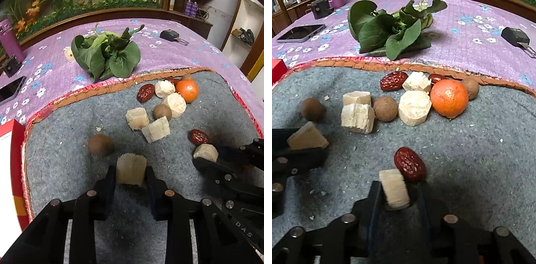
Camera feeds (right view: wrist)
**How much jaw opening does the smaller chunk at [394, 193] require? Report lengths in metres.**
about 0.015 metres

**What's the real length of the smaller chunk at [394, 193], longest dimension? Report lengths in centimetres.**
about 2.9 centimetres

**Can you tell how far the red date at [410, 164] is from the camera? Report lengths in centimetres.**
about 12.1 centimetres

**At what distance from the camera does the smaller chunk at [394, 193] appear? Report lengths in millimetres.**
about 106 millimetres

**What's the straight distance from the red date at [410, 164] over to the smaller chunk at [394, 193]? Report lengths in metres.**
about 0.025 metres

